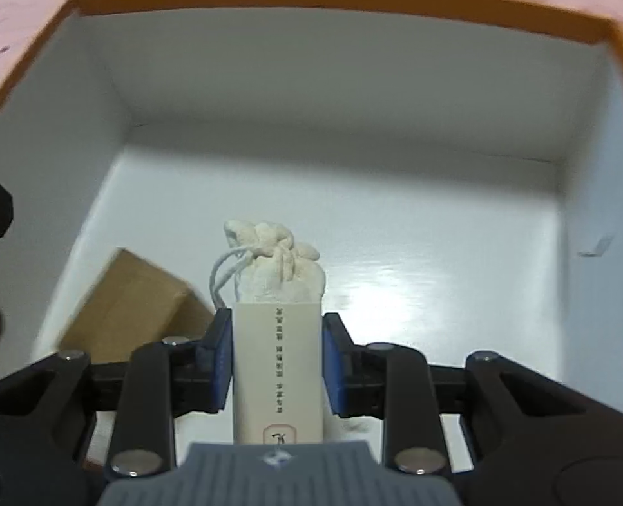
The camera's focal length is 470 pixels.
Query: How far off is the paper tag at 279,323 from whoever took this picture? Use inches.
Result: 5.2 inches
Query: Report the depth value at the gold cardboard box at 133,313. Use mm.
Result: 198 millimeters
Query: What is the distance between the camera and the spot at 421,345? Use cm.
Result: 23.6 centimeters
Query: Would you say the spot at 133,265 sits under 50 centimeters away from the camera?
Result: yes
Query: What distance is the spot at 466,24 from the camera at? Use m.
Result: 0.192 meters
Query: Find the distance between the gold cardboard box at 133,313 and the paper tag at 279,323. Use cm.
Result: 9.4 centimeters
